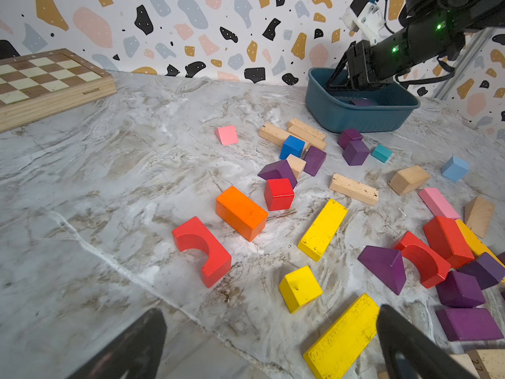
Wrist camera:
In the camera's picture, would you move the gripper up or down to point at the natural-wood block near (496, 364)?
down
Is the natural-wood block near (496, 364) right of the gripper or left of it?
right
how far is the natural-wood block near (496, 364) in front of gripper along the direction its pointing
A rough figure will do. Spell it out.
fifty-one millimetres
